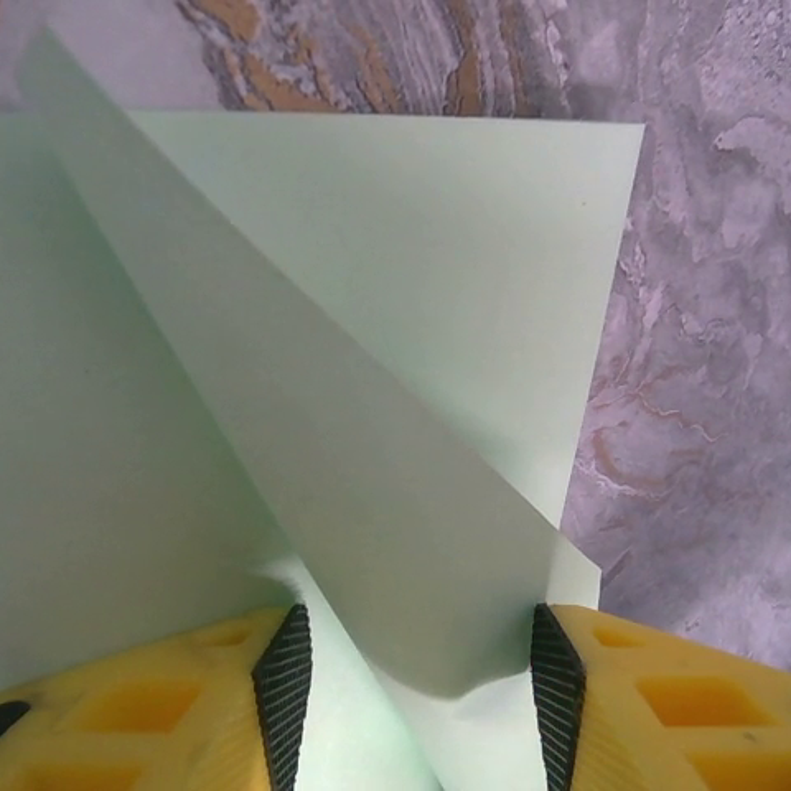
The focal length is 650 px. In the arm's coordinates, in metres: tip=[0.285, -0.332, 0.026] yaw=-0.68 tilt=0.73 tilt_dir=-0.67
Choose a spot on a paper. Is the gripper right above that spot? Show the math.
Paper: at (374, 468)
Going straight down, the gripper lands at: (405, 628)
Gap right in the picture ≈ -0.002 m
Gap up in the picture ≈ 0.027 m
Picture right, in the arm's axes = (cos(yaw), sin(yaw)) = (cos(-0.68), sin(-0.68)) = (0.778, -0.629)
Picture up, in the arm's axes = (-sin(yaw), cos(yaw)) = (0.629, 0.778)
Move = gap right × picture right + gap up × picture up = -0.002 × (0.778, -0.629) + 0.027 × (0.629, 0.778) = (0.015, 0.022) m
Goal = tip + move = (0.285, -0.332) + (0.015, 0.022) = (0.300, -0.310) m
Distance to move = √(0.015² + 0.022²) = 0.027 m
Lined up (within 0.02 m)? 0.027 ≥ 0.02, so no
